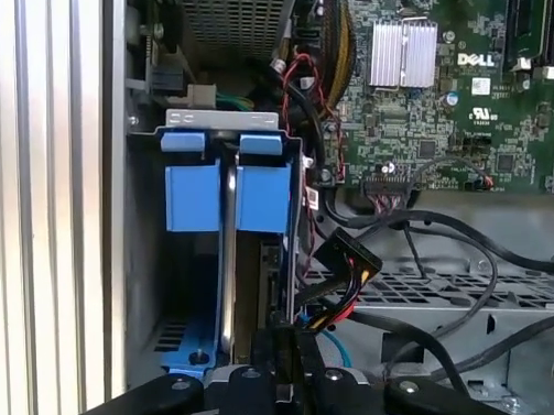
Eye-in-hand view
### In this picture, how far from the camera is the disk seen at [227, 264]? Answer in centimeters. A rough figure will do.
18 centimeters.

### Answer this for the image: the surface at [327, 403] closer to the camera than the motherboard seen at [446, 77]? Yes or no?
Yes.

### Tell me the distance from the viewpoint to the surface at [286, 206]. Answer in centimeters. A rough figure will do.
18 centimeters.

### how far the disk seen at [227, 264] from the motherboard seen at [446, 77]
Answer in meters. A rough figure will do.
0.23 meters.

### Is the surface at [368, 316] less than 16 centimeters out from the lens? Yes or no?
No.

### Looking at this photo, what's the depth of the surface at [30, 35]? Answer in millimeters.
305 millimeters.

